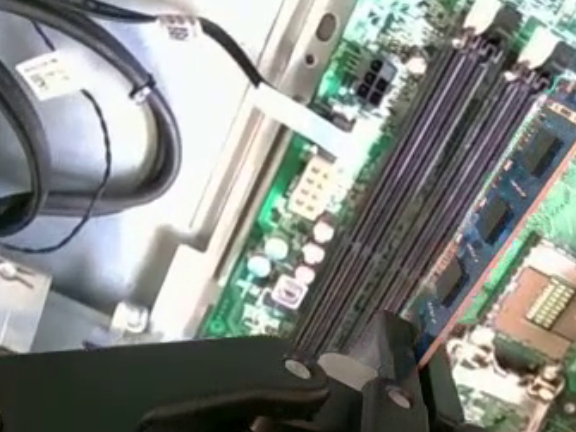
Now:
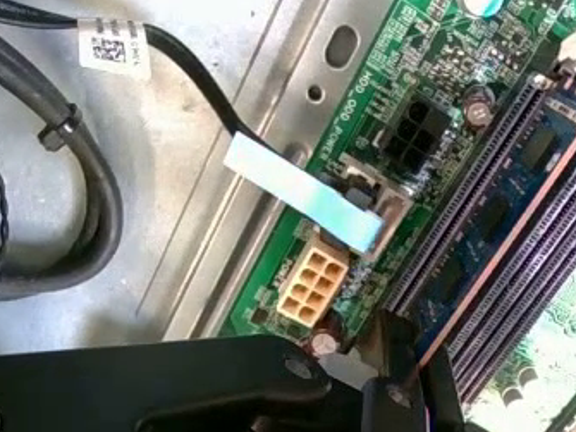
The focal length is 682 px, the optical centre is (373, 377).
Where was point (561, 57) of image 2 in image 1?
[465, 26]
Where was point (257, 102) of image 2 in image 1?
[271, 66]
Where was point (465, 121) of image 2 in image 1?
[409, 72]
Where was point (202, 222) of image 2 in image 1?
[235, 155]
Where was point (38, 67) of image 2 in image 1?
[129, 48]
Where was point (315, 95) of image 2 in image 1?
[310, 61]
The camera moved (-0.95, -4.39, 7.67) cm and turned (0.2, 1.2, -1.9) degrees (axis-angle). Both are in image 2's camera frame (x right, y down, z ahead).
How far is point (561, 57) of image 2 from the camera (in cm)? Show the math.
Same point in image 1: (465, 26)
Lens distortion: small
Corrected for the turn = (465, 26) rotated by (-0.2, -1.2, 1.9) degrees = (462, 33)
Disparity in x = 462 - 561 = -99 px
Pixels from centre = 462 - 373 = 89 px
Depth = (focal length · move right - pixels from centre · move ahead) / disparity = (682 · (-0.95) - 89 · 7.67) / (-99) = (-647.9 - 682.63) / (-99) = -1330.53 / (-99) = 13.4 cm
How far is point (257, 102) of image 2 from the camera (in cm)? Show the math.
Same point in image 1: (271, 66)
Lens distortion: small
Corrected for the turn = (271, 66) rotated by (-0.2, -1.2, 1.9) degrees = (267, 64)
Disparity in y = 64 - 102 = -38 px
Pixels from centre = 64 - 377 = -313 px
Depth = (focal length · move down - pixels from centre · move ahead) / disparity = (682 · (-4.39) - (-313) · 7.67) / (-38) = (-2993.98 - (-2400.71)) / (-38) = -593.27 / (-38) = 15.6 cm
